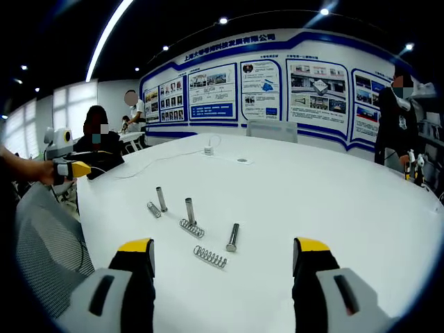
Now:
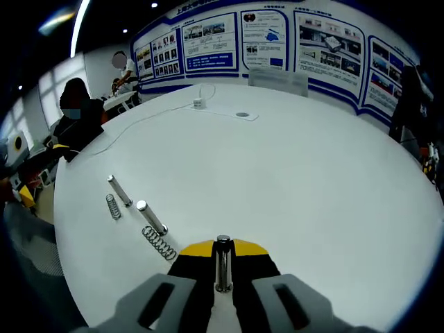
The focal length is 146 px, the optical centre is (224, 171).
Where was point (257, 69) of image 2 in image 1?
[254, 121]
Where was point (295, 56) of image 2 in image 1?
[287, 104]
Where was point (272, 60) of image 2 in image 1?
[267, 109]
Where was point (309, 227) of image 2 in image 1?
[288, 220]
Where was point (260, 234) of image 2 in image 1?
[257, 223]
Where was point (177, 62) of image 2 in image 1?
[182, 109]
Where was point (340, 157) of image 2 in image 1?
[316, 183]
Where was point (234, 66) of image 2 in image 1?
[233, 117]
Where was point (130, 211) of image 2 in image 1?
[167, 214]
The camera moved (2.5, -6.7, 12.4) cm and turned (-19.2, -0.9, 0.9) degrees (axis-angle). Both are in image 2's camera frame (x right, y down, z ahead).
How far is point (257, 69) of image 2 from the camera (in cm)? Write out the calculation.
Match in image 1: (254, 121)
Lens distortion: too large to triangulate
Estimated depth ≈ 82.8 cm
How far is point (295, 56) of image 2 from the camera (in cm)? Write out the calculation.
Match in image 1: (287, 104)
Lens distortion: too large to triangulate
Estimated depth ≈ 127.3 cm
